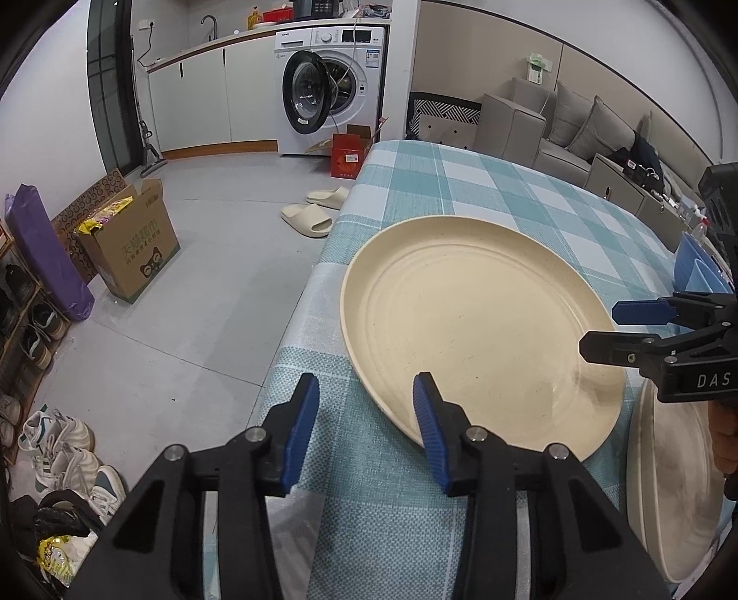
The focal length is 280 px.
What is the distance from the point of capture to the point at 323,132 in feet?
4.520

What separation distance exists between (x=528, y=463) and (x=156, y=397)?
2.545 ft

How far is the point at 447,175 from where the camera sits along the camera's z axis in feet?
1.157

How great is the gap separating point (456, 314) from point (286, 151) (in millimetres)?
1714

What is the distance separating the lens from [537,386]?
0.145m

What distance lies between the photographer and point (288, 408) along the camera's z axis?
0.296ft

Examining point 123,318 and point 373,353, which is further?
point 123,318

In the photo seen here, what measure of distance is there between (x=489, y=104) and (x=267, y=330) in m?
1.799

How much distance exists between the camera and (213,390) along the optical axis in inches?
23.15

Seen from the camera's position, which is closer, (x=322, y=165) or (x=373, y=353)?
(x=373, y=353)

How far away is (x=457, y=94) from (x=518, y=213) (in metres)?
1.894

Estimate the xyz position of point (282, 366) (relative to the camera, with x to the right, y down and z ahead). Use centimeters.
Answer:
(-4.7, 3.3, 14.9)

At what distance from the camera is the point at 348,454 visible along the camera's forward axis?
121 mm

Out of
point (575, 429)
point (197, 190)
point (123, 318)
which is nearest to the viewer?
point (575, 429)

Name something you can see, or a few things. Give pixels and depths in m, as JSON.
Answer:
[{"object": "cream ridged plate", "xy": [475, 333], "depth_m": 0.168}]

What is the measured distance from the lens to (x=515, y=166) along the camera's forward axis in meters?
0.442

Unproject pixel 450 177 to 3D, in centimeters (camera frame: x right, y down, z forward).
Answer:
(11.6, -17.8, 34.9)

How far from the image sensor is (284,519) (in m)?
0.096
